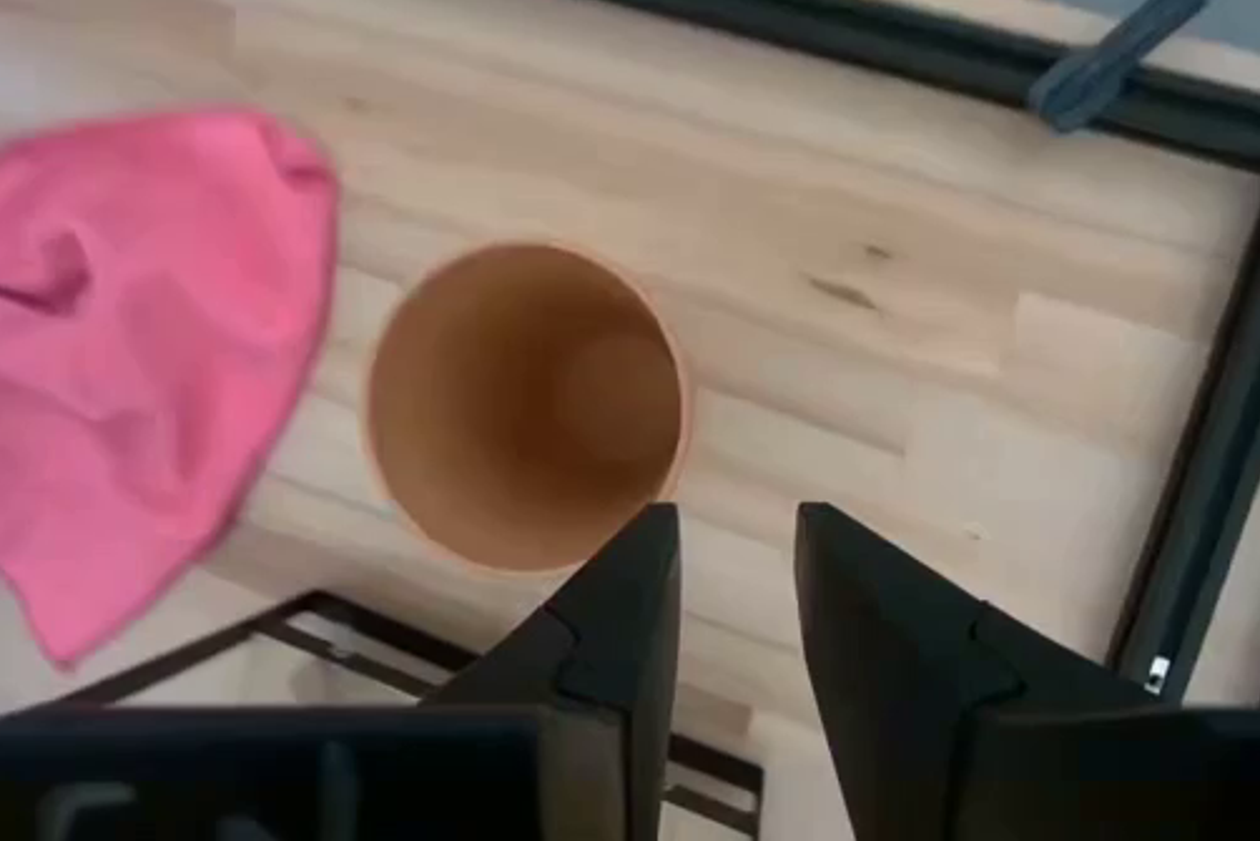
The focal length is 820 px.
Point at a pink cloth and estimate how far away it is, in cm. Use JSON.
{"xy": [106, 267], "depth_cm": 31.6}
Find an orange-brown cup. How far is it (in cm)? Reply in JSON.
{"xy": [530, 380], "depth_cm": 30.5}
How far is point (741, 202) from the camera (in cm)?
32.4
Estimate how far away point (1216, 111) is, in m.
0.289
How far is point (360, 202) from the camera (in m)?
0.346
